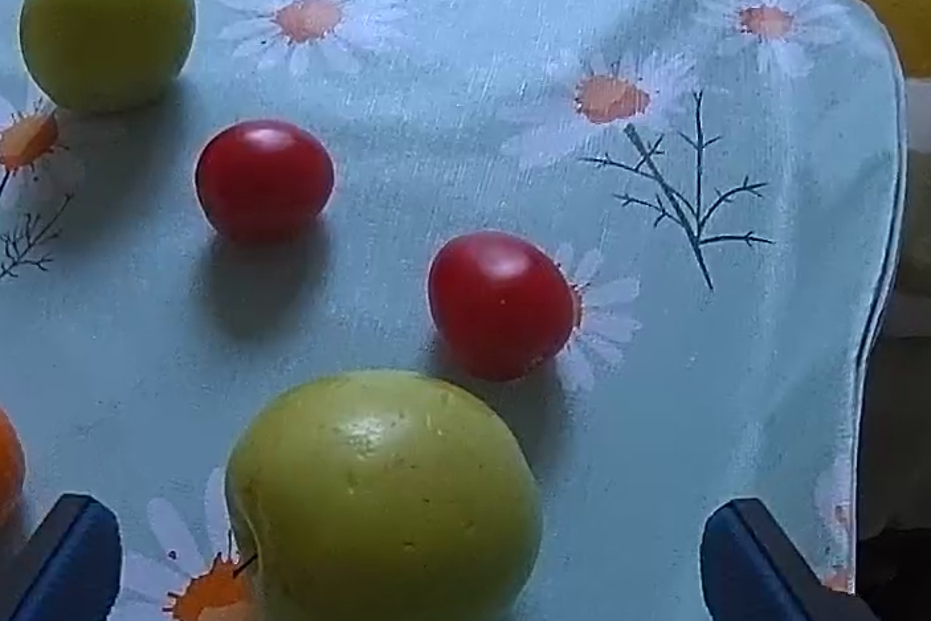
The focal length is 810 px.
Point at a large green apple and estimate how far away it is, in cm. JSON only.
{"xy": [384, 509], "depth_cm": 11.9}
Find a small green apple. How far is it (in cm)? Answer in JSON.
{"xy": [111, 7], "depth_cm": 19.8}
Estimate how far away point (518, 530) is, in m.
0.127
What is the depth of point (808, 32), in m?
0.237
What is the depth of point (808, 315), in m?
0.172
